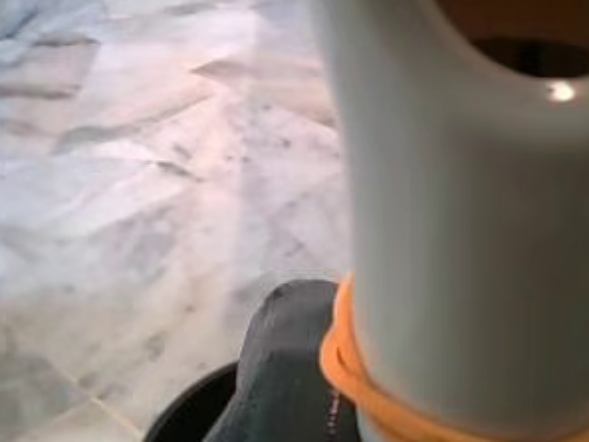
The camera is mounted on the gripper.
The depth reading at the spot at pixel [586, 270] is 0.06 m.
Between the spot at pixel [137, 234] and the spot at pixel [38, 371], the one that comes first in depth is the spot at pixel [38, 371].
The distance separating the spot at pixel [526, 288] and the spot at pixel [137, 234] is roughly 1.36 m.
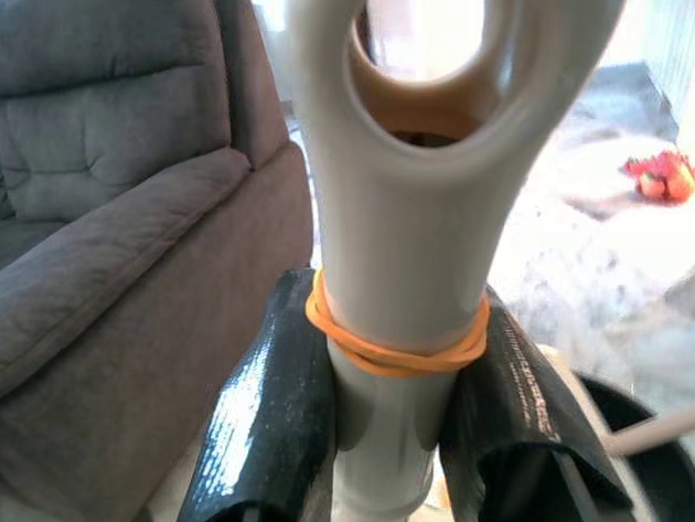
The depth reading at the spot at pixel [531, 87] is 0.06 m.
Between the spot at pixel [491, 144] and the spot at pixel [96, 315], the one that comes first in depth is the spot at pixel [491, 144].
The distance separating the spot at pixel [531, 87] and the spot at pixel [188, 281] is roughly 0.84 m.
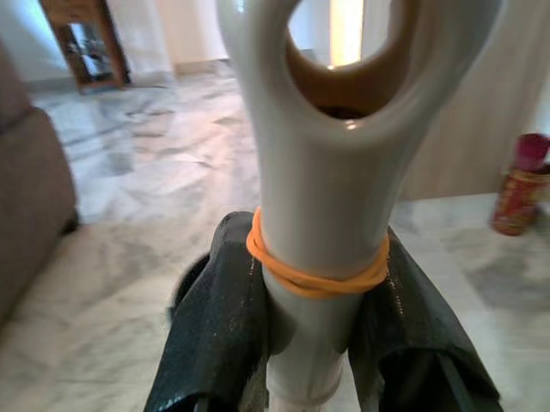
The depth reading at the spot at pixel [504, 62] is 0.94 m.
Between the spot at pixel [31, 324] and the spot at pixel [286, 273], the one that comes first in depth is the spot at pixel [286, 273].
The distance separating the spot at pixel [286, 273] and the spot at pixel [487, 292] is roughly 1.03 m.
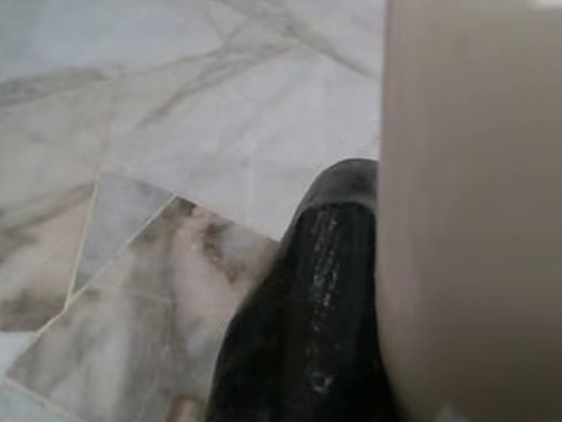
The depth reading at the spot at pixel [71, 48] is 1.07 m.
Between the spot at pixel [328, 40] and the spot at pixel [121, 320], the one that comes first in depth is the spot at pixel [121, 320].
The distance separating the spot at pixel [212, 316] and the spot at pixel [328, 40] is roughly 0.52 m.
